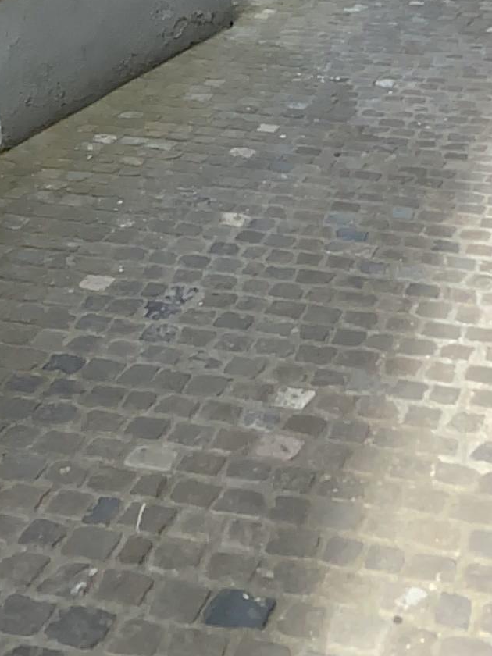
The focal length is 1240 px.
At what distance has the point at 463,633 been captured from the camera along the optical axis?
88.1 inches

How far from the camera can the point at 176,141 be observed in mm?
4501

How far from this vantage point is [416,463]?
2.70 metres

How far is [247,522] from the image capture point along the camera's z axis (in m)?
2.54

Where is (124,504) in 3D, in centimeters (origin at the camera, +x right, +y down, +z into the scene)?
(-25, 35, 260)

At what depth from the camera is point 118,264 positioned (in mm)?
3617

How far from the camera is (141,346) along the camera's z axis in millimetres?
3198

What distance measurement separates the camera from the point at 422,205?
3.94 meters

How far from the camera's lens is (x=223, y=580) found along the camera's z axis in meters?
2.38

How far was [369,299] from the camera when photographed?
11.1 feet
